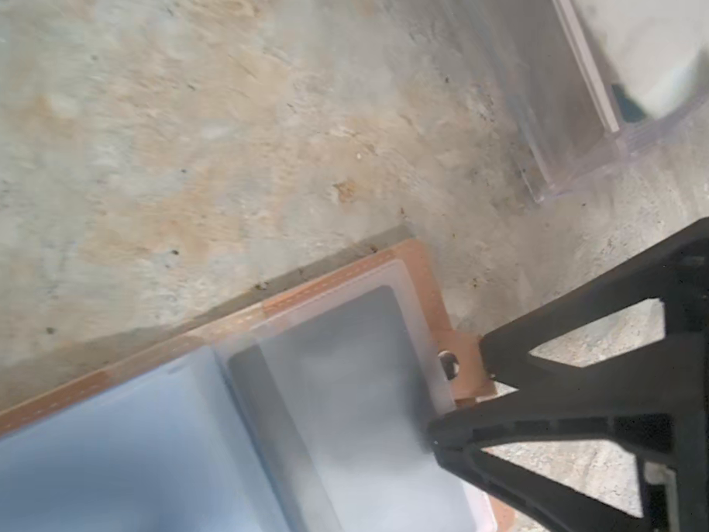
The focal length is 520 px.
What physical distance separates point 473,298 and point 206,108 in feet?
0.34

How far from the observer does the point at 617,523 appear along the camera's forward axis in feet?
0.41

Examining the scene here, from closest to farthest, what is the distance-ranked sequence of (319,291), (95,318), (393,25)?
(95,318)
(319,291)
(393,25)

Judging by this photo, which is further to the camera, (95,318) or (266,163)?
(266,163)

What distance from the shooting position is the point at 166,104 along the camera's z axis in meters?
0.15

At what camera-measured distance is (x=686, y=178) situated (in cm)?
27.4

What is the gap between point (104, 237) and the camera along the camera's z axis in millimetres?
137

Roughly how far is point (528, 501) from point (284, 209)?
0.11 m

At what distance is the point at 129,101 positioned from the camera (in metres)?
0.14

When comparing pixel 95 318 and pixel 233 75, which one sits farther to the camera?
pixel 233 75

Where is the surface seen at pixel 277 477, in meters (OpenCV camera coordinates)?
(-0.022, 0.057, 0.144)

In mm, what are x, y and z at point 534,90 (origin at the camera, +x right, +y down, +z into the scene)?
(74, -65, 219)

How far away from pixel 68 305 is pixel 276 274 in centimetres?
5.2

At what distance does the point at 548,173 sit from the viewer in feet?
0.71

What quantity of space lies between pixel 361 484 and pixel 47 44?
0.13m

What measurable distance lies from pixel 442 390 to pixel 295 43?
0.11m

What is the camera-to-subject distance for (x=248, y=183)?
0.16 metres

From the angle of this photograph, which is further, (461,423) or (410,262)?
(410,262)

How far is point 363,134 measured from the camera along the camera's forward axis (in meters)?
0.18

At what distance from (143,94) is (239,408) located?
0.260 ft

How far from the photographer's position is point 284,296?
154 mm

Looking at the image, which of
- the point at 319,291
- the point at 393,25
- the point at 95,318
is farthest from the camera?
the point at 393,25

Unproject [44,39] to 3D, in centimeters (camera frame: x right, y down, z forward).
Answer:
(-7.0, -4.7, 13.9)
